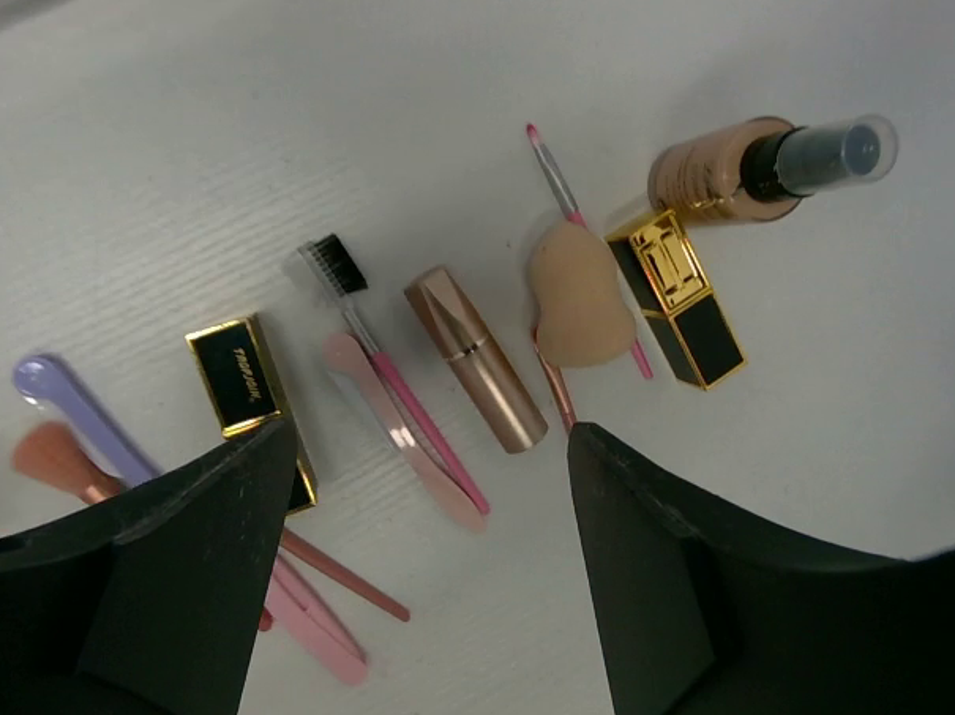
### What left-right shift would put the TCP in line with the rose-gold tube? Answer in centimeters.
1.4 centimetres to the right

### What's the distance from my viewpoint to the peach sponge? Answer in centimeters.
22.8 centimetres

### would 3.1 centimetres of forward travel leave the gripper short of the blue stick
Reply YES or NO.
YES

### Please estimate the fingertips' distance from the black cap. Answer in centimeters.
14.6 centimetres

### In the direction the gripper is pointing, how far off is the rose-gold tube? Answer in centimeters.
7.0 centimetres

